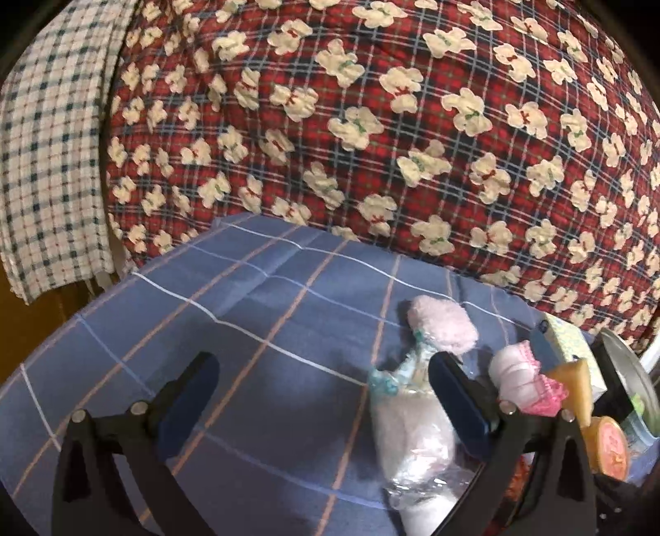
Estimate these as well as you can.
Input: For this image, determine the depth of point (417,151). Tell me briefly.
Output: Around 0.303 m.
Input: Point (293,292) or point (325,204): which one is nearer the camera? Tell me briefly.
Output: Should be point (293,292).
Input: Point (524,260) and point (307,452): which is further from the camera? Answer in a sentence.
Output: I think point (524,260).
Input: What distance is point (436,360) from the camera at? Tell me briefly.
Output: Somewhere near 0.099 m.
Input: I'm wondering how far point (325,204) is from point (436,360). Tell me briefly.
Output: Roughly 0.355 m in a straight line.
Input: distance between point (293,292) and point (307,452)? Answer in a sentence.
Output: The distance is about 0.169 m.
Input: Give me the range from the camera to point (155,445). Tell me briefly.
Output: Depth: 0.050 m.
